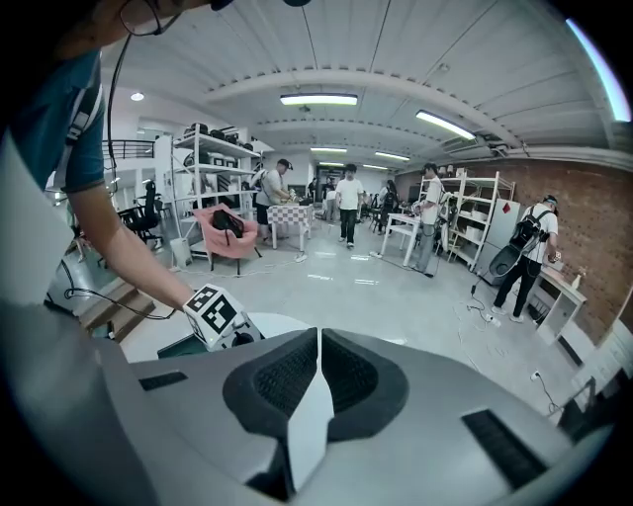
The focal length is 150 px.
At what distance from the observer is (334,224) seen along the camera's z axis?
550.4 centimetres

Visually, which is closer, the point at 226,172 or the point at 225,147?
the point at 225,147

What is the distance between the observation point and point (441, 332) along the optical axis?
4.041ft

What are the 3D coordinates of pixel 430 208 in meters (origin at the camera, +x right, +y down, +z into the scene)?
(1.802, -0.728, 1.997)

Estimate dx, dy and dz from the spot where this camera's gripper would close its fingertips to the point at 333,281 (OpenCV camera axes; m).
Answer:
(0.240, 0.360, 2.067)

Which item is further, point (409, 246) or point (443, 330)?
point (409, 246)

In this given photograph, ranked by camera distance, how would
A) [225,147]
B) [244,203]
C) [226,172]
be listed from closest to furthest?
[225,147] → [226,172] → [244,203]

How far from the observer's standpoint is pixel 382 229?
16.785 ft

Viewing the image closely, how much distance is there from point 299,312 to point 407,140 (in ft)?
19.703

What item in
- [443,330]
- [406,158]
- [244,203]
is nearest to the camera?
[443,330]

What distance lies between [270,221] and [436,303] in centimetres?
315.8

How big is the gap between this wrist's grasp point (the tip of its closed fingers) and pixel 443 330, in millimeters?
1984

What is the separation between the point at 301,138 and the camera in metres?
4.886

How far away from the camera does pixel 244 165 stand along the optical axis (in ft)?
12.298

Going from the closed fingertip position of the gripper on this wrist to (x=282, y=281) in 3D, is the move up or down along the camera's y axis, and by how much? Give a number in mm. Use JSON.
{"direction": "down", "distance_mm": 351}

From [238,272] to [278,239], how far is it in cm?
171.0

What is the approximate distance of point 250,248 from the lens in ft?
7.823

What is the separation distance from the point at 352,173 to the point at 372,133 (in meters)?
2.524

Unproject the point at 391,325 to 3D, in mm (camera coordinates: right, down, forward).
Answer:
(776, 769, 1398)

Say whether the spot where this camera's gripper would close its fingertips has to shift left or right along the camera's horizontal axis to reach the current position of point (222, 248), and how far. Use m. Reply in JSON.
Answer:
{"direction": "left", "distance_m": 1.394}

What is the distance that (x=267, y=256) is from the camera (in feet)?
9.176

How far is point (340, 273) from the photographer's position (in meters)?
2.391

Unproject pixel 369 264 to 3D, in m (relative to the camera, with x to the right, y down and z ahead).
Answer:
(0.969, 0.208, 2.720)

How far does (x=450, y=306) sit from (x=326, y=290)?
177.1cm

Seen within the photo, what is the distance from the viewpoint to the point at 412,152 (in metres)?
4.782

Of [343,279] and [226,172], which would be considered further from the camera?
[226,172]

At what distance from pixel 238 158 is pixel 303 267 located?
367.9 cm
